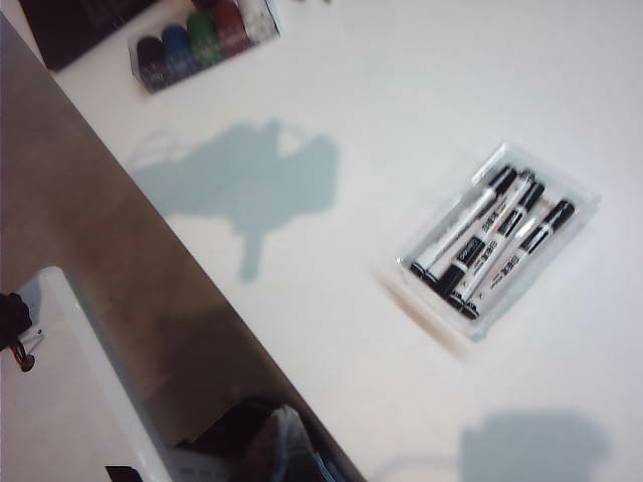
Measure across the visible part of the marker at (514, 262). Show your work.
Physical span ~ 14.4 cm
Endpoints: (466, 315), (569, 202)
Span in pixels = sqrt((569 - 466)**2 + (315 - 202)**2) = 153 px
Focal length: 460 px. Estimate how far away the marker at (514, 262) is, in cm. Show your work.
Distance from the camera = focal length * physical span / span in pixels = 460 * 14.4 / 153 = 43.3 cm
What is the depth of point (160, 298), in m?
1.448
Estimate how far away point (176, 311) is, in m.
1.415
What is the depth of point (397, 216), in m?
0.484
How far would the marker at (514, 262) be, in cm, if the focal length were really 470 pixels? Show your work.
Distance from the camera = focal length * physical span / span in pixels = 470 * 14.4 / 153 = 44.2 cm
